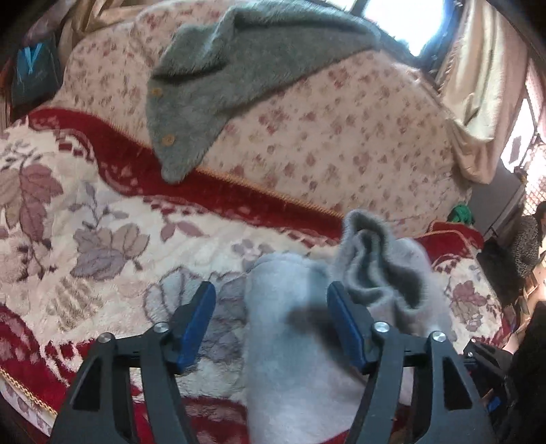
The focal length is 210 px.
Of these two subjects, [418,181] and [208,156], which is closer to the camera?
[208,156]

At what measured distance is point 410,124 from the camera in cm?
49.9

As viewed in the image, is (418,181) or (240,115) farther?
(418,181)

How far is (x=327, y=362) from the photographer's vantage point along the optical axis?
13.9 cm

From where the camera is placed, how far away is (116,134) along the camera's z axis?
32.8 centimetres

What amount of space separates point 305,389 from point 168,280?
196 mm

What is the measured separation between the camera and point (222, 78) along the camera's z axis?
345 mm

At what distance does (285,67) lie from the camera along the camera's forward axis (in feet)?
1.203

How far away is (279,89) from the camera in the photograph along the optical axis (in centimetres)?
41.6

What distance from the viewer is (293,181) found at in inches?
18.55

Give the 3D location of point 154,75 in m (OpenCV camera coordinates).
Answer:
(-0.266, -0.351, 0.323)

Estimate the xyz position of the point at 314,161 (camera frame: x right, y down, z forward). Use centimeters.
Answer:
(10.2, -16.2, 47.3)

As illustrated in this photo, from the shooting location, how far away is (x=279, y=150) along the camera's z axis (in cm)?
44.8

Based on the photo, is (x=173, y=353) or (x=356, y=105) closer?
(x=173, y=353)

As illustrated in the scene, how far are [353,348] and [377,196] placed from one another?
0.560m

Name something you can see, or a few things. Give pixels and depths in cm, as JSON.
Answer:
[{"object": "grey sweatpants", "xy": [290, 359], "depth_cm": 14.6}, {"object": "grey fuzzy cardigan", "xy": [218, 79], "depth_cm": 34.4}]

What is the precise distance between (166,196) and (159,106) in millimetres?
202

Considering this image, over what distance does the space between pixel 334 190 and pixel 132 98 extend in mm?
543
